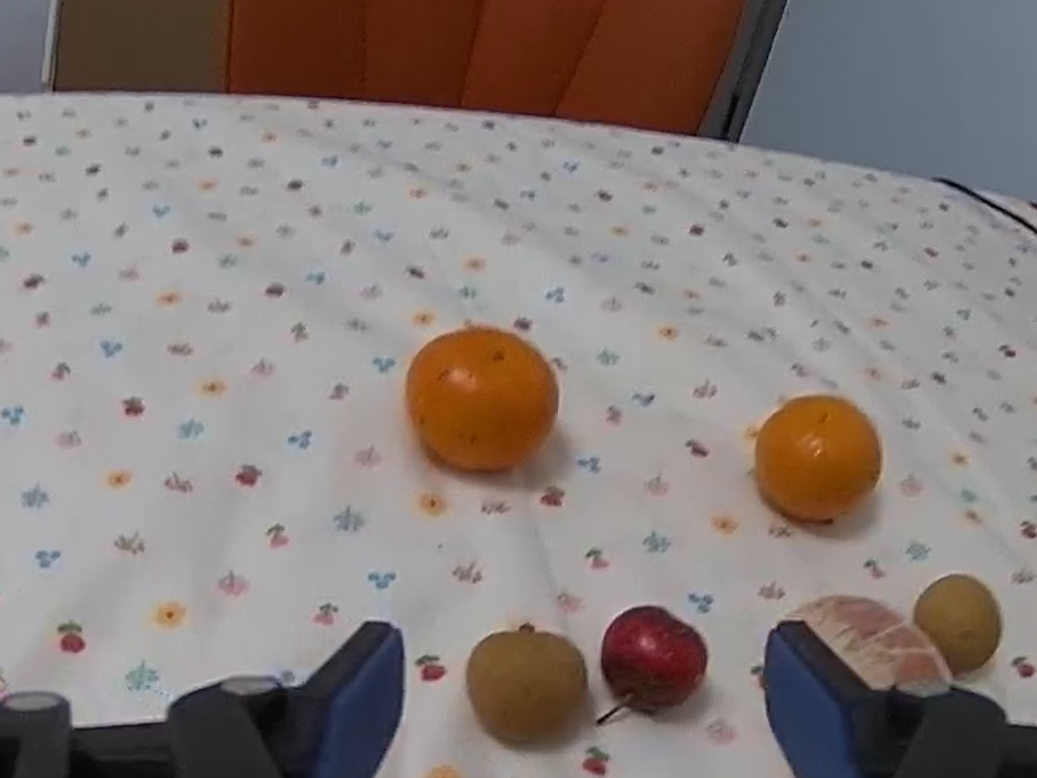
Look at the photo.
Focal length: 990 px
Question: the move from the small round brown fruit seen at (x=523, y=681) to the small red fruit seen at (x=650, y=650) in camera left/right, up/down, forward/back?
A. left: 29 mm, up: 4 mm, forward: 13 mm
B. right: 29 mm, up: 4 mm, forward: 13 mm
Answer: B

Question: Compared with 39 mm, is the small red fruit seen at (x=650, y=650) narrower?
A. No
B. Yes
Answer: B

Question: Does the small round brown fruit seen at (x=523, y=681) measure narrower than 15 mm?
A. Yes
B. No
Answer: B

